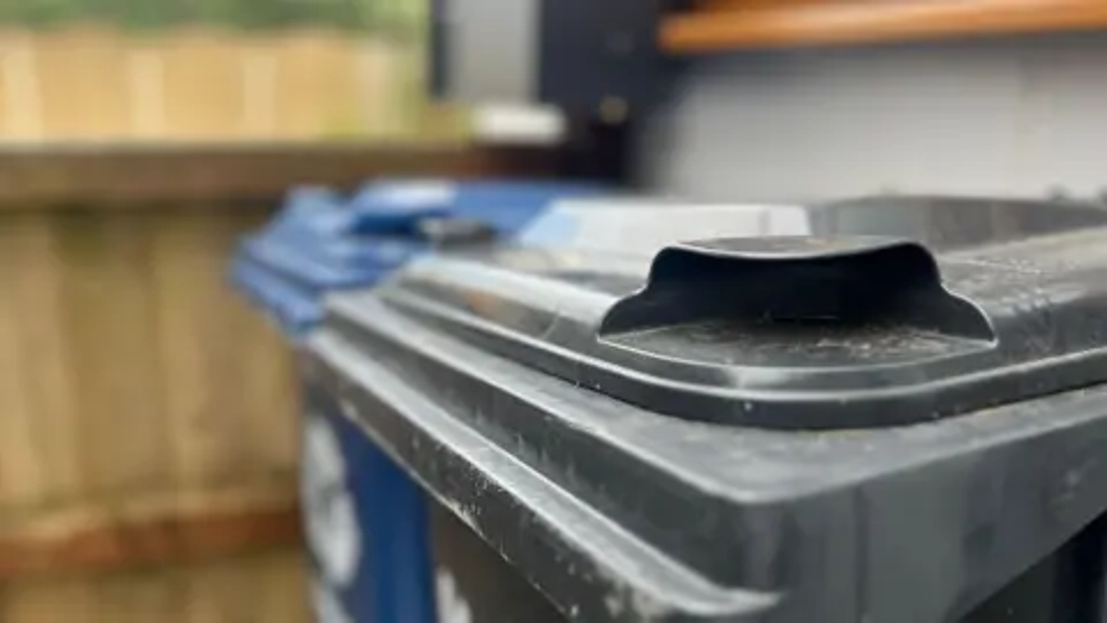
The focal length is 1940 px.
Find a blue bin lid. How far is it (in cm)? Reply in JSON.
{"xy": [370, 236], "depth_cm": 251.9}
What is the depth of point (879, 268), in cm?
159.6
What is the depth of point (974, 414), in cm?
150.4
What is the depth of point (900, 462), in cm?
142.5
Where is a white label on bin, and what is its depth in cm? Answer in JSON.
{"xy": [328, 504], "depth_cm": 223.7}
